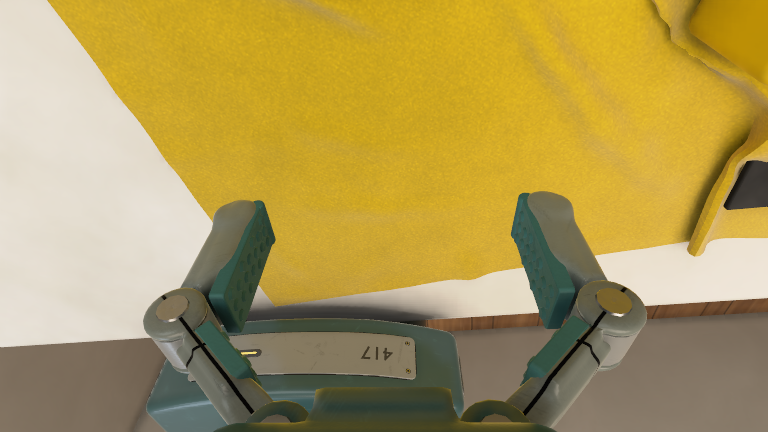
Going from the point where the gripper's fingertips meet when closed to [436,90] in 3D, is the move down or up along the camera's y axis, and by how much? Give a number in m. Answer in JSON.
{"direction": "up", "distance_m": 0.080}

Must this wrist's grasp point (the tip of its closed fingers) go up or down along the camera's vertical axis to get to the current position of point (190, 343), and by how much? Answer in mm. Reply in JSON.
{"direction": "down", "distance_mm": 26}

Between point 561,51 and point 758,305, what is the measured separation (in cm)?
196.2

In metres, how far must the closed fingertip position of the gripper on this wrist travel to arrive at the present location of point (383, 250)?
0.246

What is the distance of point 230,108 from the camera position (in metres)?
0.276

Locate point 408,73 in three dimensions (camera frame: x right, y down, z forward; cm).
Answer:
(1.5, -8.9, 25.8)

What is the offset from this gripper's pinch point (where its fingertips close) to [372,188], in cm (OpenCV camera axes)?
(-1.1, -2.1, 19.8)

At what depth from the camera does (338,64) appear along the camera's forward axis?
0.836 feet

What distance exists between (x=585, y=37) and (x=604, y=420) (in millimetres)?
1560

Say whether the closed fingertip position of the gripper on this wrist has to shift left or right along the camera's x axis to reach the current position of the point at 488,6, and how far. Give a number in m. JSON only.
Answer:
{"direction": "right", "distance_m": 0.056}

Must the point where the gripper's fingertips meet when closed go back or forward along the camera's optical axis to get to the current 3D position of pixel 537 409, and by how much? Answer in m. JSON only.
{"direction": "back", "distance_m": 0.047}

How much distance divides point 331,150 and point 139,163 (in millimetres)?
145

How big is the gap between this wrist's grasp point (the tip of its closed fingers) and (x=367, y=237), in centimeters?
23.5

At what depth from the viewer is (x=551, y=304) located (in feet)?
0.303

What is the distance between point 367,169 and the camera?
30.7 centimetres

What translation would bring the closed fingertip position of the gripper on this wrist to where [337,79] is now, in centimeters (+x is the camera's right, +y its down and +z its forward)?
(-3.1, -8.6, 14.1)

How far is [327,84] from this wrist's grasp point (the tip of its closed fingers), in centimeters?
17.0

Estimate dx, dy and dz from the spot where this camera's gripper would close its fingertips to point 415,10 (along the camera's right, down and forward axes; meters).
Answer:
(0.016, -0.116, 0.113)

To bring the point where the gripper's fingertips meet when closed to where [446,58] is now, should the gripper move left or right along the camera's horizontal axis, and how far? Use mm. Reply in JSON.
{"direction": "right", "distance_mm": 36}

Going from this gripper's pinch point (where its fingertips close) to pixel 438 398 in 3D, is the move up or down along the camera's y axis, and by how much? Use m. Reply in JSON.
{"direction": "down", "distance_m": 0.028}
